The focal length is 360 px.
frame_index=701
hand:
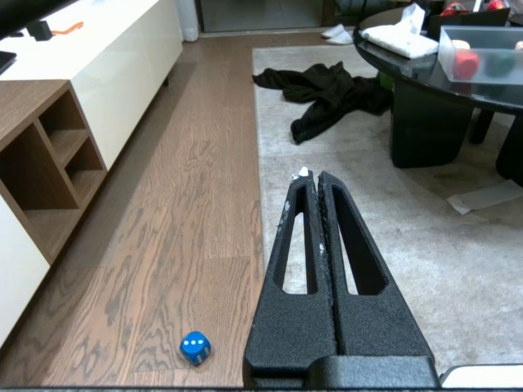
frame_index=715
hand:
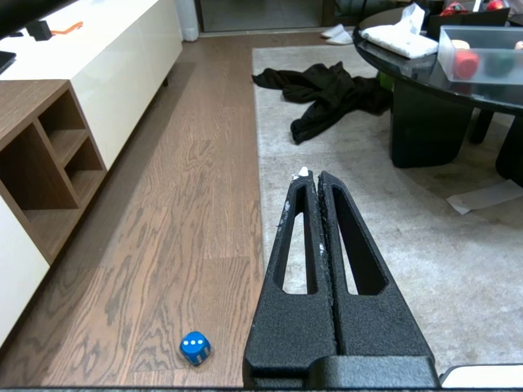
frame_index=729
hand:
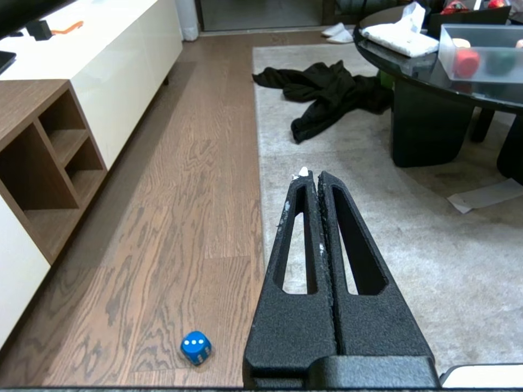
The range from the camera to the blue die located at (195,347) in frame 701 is 720 millimetres.
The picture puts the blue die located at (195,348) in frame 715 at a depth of 720 millimetres.
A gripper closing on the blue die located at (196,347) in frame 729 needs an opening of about 68 millimetres.
